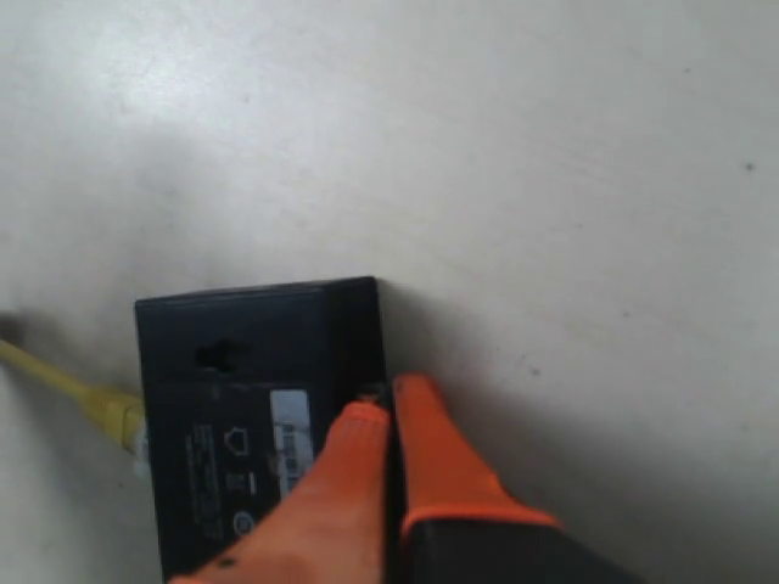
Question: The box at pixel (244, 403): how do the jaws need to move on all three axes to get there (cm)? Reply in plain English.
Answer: From the current fingertip position, the box at pixel (244, 403) is reached by moving 2.9 centimeters left, 0.9 centimeters up and 0.3 centimeters back.

